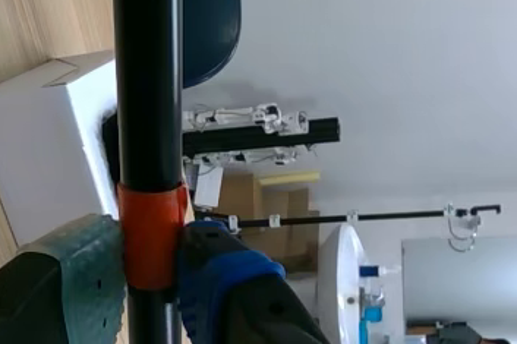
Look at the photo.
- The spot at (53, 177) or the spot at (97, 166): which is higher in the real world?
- The spot at (97, 166)
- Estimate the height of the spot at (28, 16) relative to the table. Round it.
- Approximately 0 centimetres
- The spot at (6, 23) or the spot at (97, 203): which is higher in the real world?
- The spot at (97, 203)
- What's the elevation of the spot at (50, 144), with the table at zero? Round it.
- Approximately 5 centimetres
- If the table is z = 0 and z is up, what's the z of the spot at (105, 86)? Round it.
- Approximately 8 centimetres
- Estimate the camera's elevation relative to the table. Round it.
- Approximately 26 centimetres
